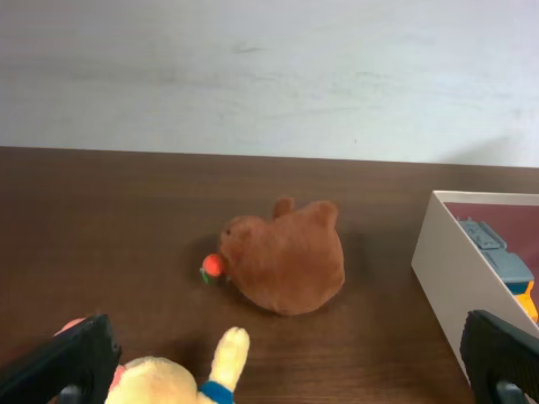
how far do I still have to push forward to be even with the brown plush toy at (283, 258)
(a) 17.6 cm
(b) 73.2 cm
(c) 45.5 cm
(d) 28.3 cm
(a) 17.6 cm
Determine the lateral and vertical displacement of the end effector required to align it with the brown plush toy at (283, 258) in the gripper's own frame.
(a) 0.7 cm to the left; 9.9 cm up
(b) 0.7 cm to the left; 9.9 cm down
(b) 0.7 cm to the left; 9.9 cm down
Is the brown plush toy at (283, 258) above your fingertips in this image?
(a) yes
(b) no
(a) yes
